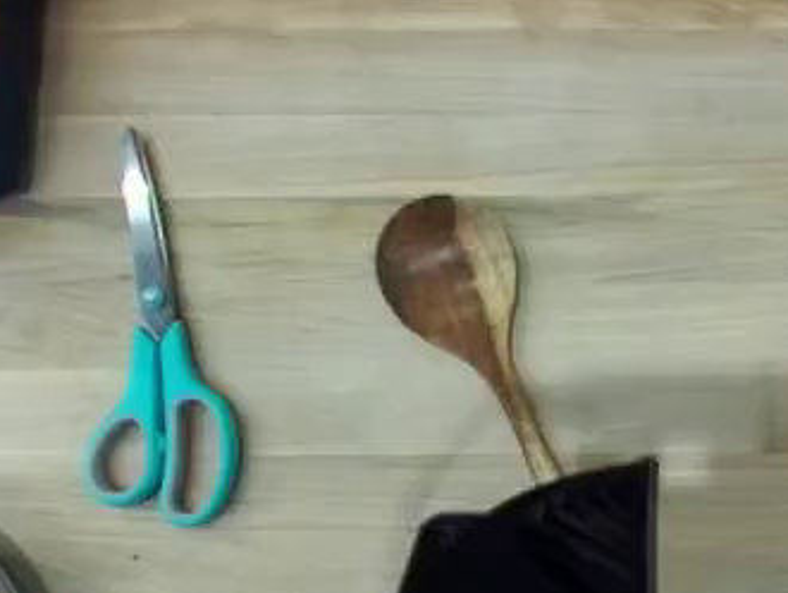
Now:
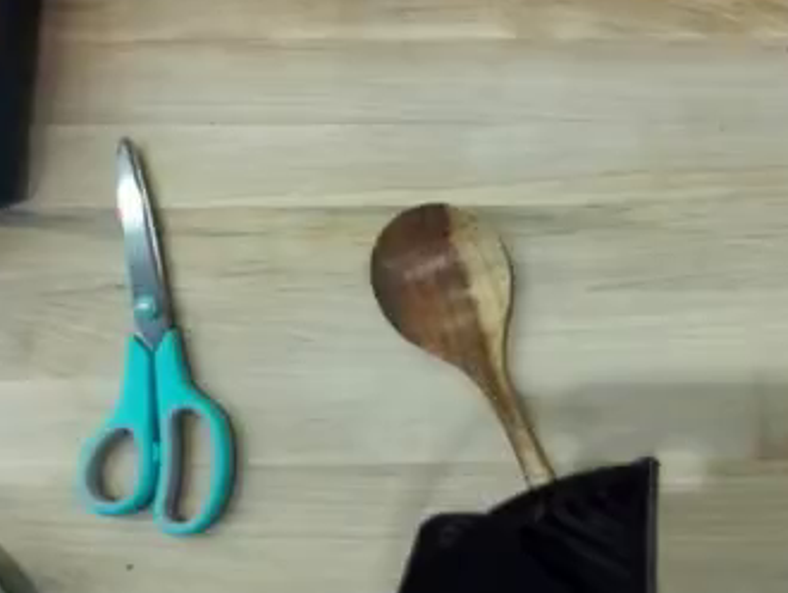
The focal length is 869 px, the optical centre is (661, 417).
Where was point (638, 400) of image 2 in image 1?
[644, 393]
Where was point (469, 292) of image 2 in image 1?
[474, 284]
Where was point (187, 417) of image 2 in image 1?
[193, 408]
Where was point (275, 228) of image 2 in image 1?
[281, 219]
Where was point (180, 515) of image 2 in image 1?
[185, 506]
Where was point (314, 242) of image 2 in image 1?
[319, 233]
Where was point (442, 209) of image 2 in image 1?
[449, 200]
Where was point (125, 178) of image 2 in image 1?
[131, 168]
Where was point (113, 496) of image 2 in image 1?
[118, 486]
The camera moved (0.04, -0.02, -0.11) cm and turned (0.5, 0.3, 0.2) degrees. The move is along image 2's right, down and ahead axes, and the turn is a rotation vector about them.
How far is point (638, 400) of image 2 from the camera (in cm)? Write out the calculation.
Same point in image 1: (644, 393)
Lens distortion: small
Without the rotation = (644, 393) rotated by (-0.5, -0.3, -0.2) degrees = (639, 401)
Shift in x = 639 − 638 = 1 px, too small to triangulate
Estimated depth ≈ 46.0 cm
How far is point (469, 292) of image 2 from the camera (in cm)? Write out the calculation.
Same point in image 1: (474, 284)
Lens distortion: small
Without the rotation = (474, 284) rotated by (-0.5, -0.3, -0.2) degrees = (469, 292)
Shift in x = 469 − 469 = 0 px, too small to triangulate
Estimated depth ≈ 45.0 cm
